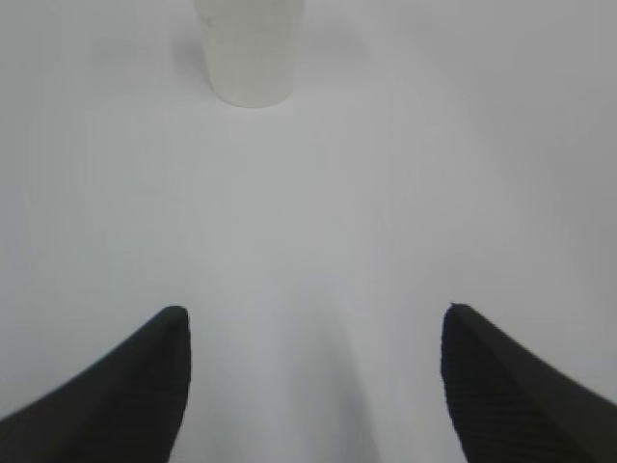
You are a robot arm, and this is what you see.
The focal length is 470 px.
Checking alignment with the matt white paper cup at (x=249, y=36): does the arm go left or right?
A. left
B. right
A
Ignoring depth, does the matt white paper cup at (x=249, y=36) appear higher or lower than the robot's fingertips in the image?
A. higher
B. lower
A
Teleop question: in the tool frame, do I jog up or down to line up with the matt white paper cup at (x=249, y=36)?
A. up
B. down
A
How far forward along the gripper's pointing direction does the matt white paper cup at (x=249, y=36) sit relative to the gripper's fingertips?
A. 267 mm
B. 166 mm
B
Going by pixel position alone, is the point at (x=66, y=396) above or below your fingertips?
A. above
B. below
B
